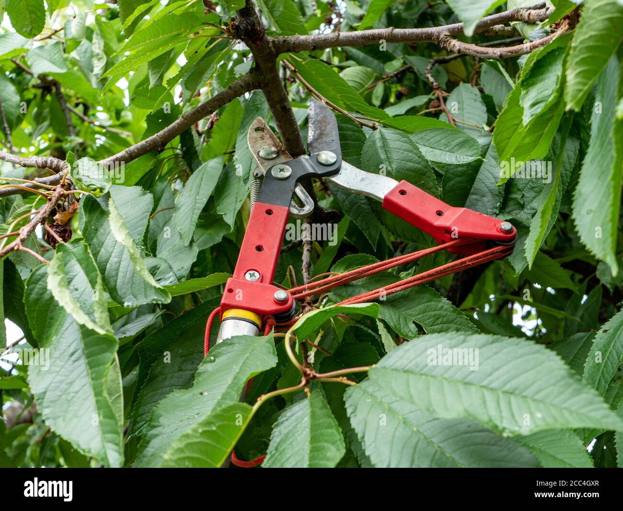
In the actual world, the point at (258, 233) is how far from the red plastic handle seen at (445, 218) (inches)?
My estimate is 6 inches.
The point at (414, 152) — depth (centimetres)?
Roughly 79 centimetres.
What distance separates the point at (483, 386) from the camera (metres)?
Approximately 0.55 metres.
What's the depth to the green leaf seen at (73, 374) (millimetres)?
It's 566 millimetres away.
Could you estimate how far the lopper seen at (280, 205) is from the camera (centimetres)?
Around 72 centimetres.
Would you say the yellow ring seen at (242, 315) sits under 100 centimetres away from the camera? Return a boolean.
true
